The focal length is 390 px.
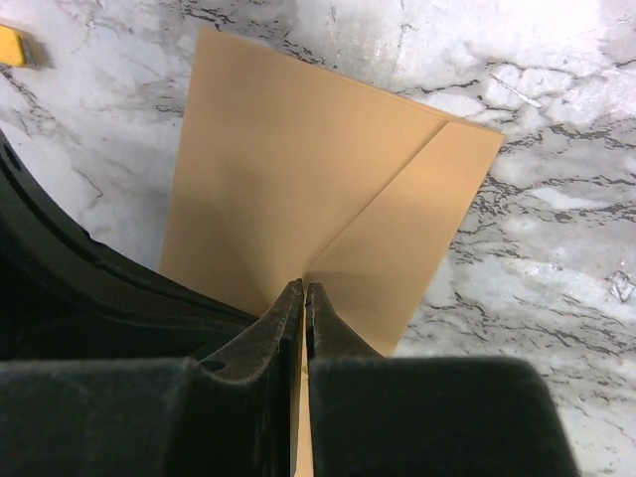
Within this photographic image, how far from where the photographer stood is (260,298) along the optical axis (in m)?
0.17

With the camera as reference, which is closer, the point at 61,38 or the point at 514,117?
the point at 514,117

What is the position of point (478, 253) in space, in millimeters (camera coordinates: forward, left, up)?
(138, -56, -4)

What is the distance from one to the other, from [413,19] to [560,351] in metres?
0.13

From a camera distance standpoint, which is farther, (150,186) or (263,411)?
(150,186)

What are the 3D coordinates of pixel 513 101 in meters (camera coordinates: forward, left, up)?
(0.119, -0.059, 0.043)

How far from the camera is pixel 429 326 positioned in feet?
0.50

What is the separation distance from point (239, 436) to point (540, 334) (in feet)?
0.42

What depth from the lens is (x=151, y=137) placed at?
15.7 centimetres

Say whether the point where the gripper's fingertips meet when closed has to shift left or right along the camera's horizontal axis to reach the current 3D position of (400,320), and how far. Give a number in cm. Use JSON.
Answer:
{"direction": "right", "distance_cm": 3.7}

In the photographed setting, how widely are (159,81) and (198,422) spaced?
5.70 inches

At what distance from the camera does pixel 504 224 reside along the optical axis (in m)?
0.13

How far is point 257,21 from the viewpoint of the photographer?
0.13m

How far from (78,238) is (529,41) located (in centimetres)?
14.2

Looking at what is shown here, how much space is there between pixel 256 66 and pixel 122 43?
0.06 m

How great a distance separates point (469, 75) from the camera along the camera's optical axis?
120 millimetres

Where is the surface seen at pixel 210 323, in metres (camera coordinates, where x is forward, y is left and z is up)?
(0.136, 0.039, -0.029)

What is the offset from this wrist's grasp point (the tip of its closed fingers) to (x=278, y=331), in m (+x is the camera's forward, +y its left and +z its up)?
(-0.054, 0.005, -0.003)

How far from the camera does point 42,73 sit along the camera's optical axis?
0.526ft

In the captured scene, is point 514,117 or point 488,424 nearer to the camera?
point 488,424

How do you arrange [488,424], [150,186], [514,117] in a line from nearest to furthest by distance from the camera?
[488,424]
[514,117]
[150,186]

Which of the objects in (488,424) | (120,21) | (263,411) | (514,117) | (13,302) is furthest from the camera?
(120,21)

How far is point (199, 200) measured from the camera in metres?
0.16

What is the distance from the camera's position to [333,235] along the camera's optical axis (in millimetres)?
149

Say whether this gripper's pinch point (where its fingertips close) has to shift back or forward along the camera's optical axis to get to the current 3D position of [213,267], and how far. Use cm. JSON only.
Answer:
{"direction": "forward", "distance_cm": 2.0}

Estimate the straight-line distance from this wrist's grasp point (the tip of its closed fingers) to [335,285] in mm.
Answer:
13

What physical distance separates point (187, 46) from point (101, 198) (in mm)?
80
